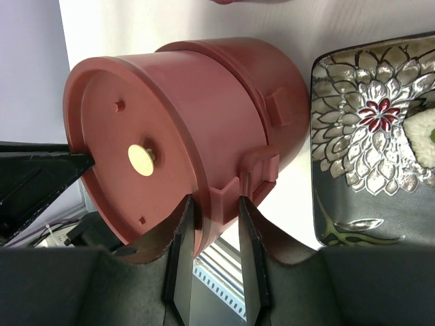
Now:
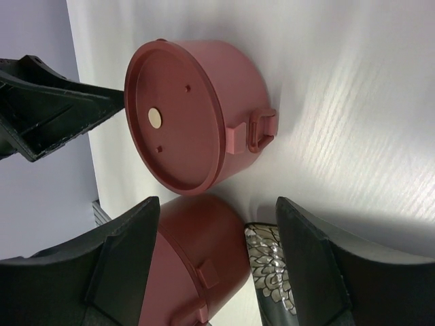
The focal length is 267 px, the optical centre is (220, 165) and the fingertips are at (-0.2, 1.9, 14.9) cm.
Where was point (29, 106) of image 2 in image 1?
out of view
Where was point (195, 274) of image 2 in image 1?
[264, 105]
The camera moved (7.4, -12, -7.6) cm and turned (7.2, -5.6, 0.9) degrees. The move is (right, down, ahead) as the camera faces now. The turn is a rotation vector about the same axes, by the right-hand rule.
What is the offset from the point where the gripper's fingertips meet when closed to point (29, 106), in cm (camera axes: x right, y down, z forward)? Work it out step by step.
Same point in image 1: out of view, so can't triangulate
Depth ≈ 23.0 cm
Right of the camera ≈ -16.7 cm
Down from the camera ≈ -5.2 cm
Offset = (right, down, depth) - fingertips = (-16.7, -5.2, 23.0) - (-0.2, 1.9, 14.9) = (-16.5, -7.1, 8.1) cm
If I closed now, would that point be between the fingertips? no
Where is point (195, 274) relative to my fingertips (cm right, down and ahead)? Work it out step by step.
Same point in image 1: (264, 105)
Lens distortion: small
With the camera's turn undone = (264, 105) rotated by (-7.2, 5.6, -0.9) degrees = (289, 138)
Parallax in y = 138 - 274 = -136 px
Pixels from centre = 138 - 165 = -27 px
Depth = (focal length * move down - pixels from centre * move ahead) / parallax = (267 * (-12) - (-27) * (-7.6)) / (-136) = (-3204 - 205.2) / (-136) = -3409.2 / (-136) = 25.1 cm
Right of the camera = (x - centre x) * depth / focal length = (195 - 220) * 25.1 / 267 = -2.4 cm
Down from the camera = (y - centre y) * depth / focal length = (274 - 165) * 25.1 / 267 = 10.2 cm
Offset = (right, down, depth) - fingertips = (-2.4, 10.2, 25.1) - (-0.2, 1.9, 14.9) = (-2.2, 8.3, 10.2) cm
If I closed now, would that point be between the fingertips? no
